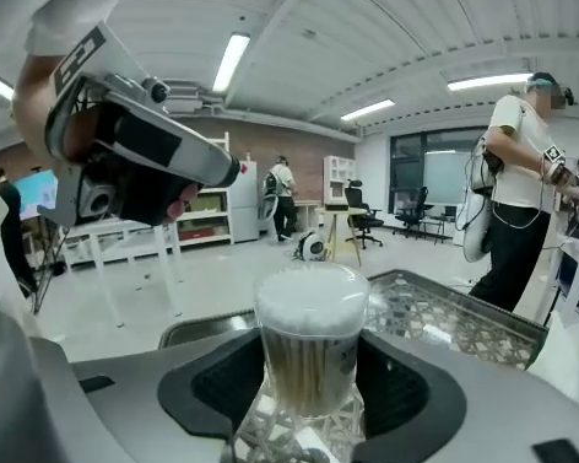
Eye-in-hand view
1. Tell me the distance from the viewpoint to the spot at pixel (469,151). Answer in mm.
2688
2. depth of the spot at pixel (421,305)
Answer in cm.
32.5
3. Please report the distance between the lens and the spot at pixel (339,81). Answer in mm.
2628
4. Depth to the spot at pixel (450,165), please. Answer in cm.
309.1
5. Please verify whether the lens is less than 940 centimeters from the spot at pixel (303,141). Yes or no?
Yes
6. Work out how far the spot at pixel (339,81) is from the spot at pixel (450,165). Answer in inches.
115.5
